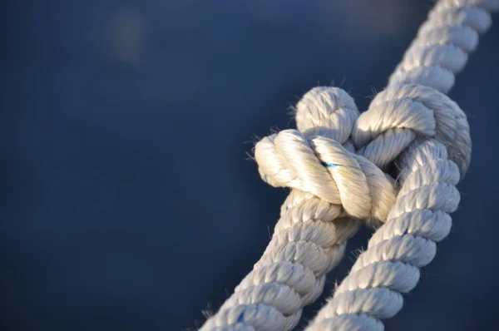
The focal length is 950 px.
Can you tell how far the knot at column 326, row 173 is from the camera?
Roughly 334 mm.

